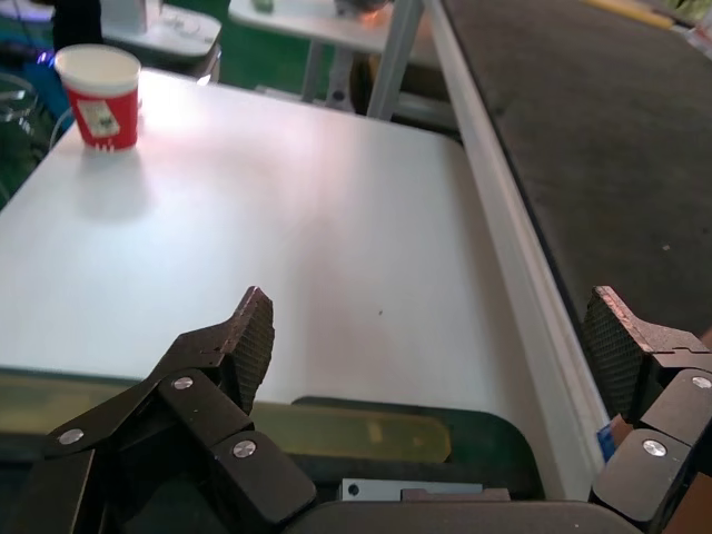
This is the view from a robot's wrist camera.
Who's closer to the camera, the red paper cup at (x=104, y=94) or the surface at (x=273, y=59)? red paper cup at (x=104, y=94)
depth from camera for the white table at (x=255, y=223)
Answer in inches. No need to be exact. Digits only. 24
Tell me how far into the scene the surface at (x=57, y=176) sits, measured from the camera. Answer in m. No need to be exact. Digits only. 0.59
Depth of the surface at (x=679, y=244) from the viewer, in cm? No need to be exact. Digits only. 34
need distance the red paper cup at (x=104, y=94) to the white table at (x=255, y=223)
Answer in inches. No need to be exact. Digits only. 9
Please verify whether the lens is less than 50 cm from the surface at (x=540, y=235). yes
